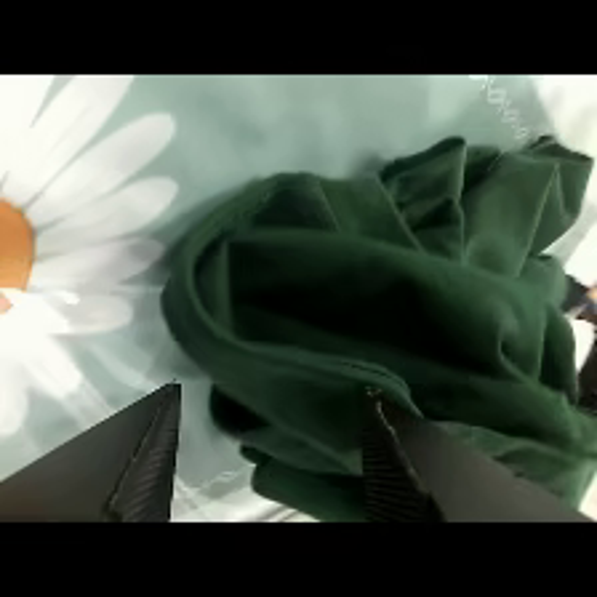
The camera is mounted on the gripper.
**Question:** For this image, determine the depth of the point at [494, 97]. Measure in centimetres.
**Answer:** 31.3 cm

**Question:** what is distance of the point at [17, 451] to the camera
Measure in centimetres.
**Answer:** 19.6 cm

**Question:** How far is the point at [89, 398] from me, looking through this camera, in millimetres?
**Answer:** 208 mm

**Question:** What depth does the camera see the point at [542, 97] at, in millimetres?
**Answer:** 365 mm

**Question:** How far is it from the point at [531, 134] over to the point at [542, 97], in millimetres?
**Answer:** 27 mm

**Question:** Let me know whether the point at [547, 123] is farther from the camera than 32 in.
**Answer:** nope

